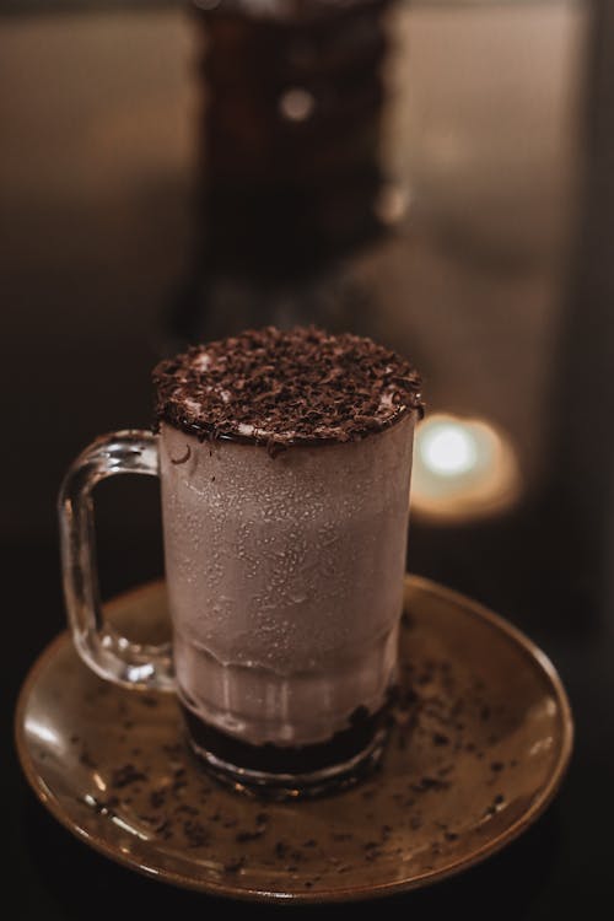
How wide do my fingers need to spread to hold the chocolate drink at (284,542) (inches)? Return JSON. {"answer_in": 2.6}
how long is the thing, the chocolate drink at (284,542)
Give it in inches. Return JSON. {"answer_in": 4.8}
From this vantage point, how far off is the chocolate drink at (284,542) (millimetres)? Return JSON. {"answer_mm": 503}
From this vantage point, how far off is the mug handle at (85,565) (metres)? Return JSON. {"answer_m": 0.547}
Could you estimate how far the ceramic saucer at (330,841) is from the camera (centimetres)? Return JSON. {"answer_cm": 51.5}
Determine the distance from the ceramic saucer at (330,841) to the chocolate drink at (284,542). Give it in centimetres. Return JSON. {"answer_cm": 8.5}
